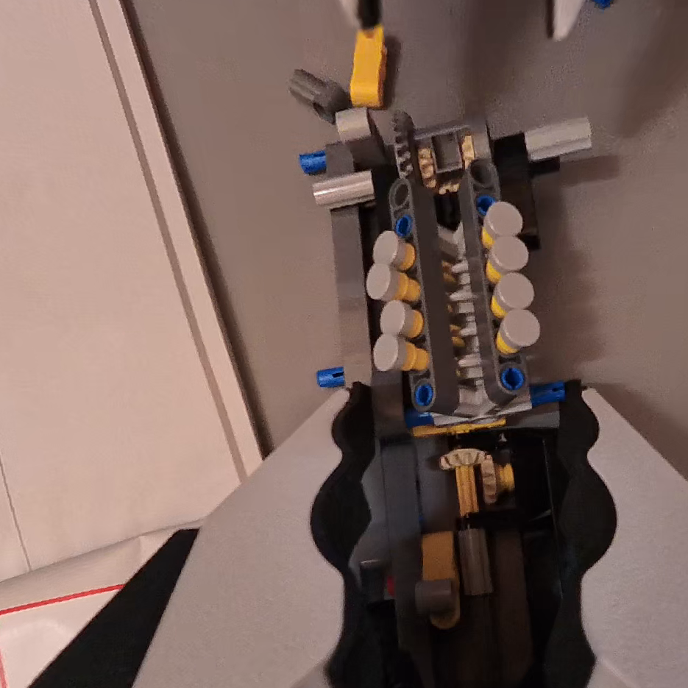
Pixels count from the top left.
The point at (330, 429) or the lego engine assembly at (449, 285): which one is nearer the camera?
The point at (330, 429).
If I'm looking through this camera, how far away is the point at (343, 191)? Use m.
Estimated at 0.170 metres.
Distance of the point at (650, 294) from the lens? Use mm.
Roughly 155 millimetres from the viewpoint.
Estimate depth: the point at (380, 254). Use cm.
13.7 centimetres or so.
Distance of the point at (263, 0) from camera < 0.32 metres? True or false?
True
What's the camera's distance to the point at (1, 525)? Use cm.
Roughly 16.9 centimetres.
